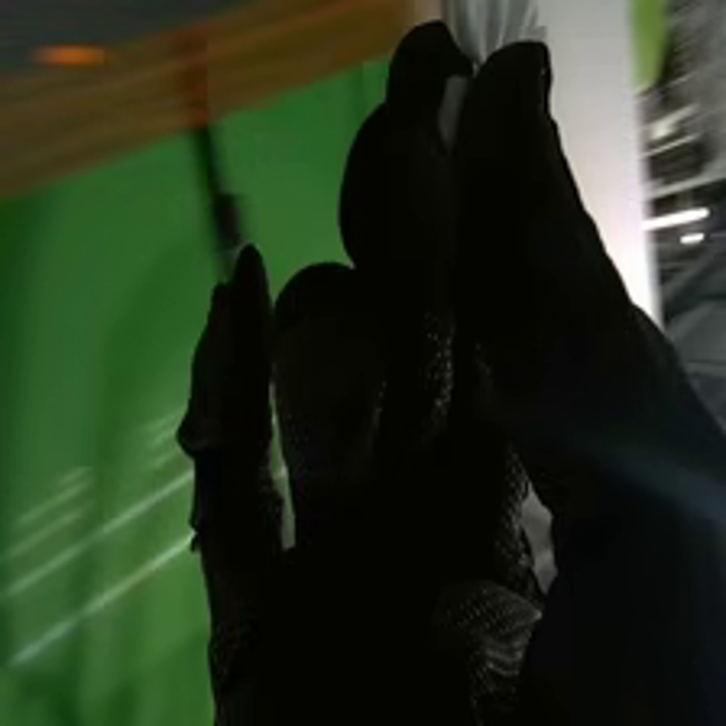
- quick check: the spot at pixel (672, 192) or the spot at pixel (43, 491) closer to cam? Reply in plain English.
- Of the spot at pixel (672, 192) and the spot at pixel (43, 491), nearest the camera position is the spot at pixel (43, 491).
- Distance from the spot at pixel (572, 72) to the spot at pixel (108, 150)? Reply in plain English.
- distance from the spot at pixel (108, 150) to the spot at pixel (572, 72) is roughly 272.0 cm
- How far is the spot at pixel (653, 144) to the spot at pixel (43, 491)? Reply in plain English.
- As the crow flies, the spot at pixel (653, 144) to the spot at pixel (43, 491) is 426.1 cm.
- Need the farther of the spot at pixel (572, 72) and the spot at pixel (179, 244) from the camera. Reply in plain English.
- Comparing how far the spot at pixel (572, 72) and the spot at pixel (179, 244) are from the camera, the farther is the spot at pixel (572, 72).
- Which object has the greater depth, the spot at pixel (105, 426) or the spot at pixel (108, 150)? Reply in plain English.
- Depth comparison of the spot at pixel (105, 426) and the spot at pixel (108, 150): the farther is the spot at pixel (105, 426).
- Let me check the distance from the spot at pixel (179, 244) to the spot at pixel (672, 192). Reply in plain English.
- Going straight from the spot at pixel (179, 244) to the spot at pixel (672, 192) covers 396.1 cm.
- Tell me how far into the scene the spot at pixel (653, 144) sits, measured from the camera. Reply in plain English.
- Relative to the camera, the spot at pixel (653, 144) sits at a depth of 319.0 cm.
